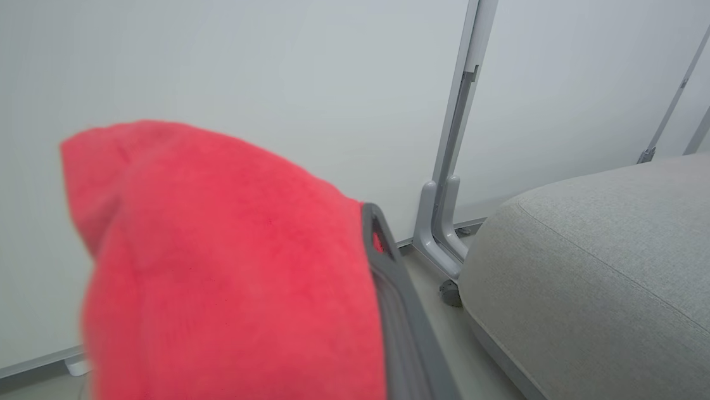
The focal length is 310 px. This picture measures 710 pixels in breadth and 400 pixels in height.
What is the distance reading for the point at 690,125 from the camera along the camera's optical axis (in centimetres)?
110.1

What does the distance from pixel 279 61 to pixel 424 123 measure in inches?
12.57

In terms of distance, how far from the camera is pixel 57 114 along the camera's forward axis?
36.4cm

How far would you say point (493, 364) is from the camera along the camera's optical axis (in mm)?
601

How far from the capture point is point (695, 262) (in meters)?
0.331

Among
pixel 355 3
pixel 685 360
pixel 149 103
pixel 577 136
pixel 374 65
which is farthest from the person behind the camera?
pixel 577 136

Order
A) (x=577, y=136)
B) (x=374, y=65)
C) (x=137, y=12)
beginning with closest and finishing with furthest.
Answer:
(x=137, y=12)
(x=374, y=65)
(x=577, y=136)

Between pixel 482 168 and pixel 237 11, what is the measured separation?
2.169 feet

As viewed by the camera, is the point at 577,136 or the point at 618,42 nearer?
the point at 618,42

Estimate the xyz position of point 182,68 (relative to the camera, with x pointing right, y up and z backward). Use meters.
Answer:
(-0.224, 0.171, -0.400)

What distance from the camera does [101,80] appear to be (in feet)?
1.209

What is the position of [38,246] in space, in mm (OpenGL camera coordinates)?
(-435, -65, -424)

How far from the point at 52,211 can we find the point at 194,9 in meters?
0.326

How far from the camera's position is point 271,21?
0.420 meters

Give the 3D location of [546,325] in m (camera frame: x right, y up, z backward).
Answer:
(0.265, -0.174, -0.417)

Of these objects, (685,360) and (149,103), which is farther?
(149,103)

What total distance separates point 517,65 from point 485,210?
0.409m

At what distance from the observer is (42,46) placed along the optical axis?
12.94 inches

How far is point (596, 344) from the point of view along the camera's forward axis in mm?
357

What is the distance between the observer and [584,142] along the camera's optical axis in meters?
0.965

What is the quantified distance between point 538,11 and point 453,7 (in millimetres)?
237

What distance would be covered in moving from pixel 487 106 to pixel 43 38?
74.7 cm

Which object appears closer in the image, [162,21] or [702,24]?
[162,21]
